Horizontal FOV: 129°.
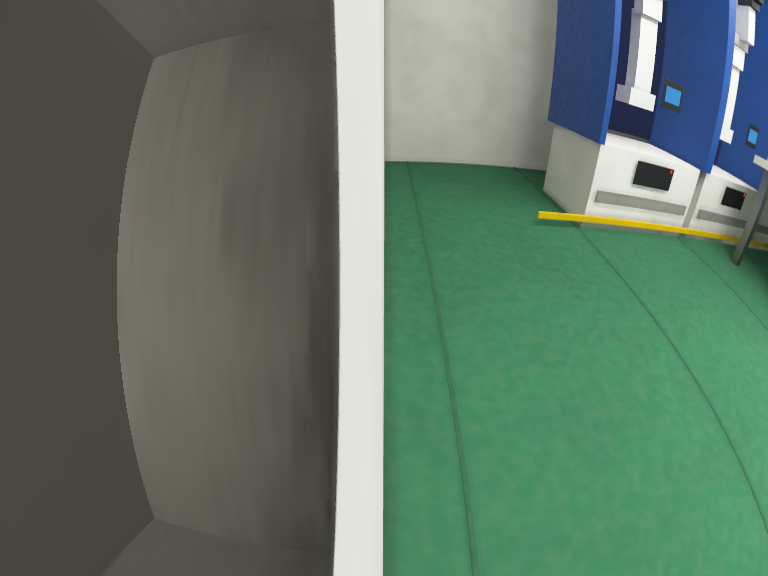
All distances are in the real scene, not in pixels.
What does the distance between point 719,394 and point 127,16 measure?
1660 mm

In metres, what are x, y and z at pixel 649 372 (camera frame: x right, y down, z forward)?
(0.965, 0.307, 0.948)

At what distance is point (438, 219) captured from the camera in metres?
1.881

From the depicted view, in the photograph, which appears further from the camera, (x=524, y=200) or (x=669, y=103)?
(x=524, y=200)

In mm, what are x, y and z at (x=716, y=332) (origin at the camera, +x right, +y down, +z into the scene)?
(1603, 214, 1072)

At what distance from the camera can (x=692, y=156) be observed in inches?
63.14

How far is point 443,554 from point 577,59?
246.4 centimetres

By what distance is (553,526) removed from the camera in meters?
0.599

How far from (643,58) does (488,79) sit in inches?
51.58

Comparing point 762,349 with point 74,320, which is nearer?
point 74,320

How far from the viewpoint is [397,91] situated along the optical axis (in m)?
2.487

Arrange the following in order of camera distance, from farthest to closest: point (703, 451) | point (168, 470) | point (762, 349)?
point (762, 349), point (703, 451), point (168, 470)

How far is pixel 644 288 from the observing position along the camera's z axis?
1.357 meters

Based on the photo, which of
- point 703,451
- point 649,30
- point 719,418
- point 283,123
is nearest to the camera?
point 283,123

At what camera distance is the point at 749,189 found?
5.102ft

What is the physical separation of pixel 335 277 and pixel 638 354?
1.144 metres

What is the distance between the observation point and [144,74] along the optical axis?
3.92 inches

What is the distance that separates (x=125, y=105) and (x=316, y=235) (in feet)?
1.339

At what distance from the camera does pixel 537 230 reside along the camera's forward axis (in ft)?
5.923

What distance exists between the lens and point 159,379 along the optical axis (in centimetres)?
12.8

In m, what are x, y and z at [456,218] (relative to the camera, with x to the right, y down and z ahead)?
(0.416, -0.399, 1.897)

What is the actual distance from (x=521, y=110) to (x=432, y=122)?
81.2 centimetres
